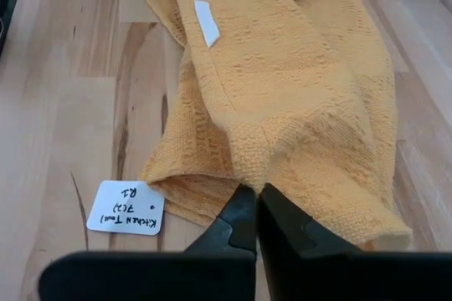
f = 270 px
For the paper tag at pixel (125, 218), the width is 2.0 inches.
Measured from the camera, the paper tag at pixel (125, 218) is 7.5 inches away.
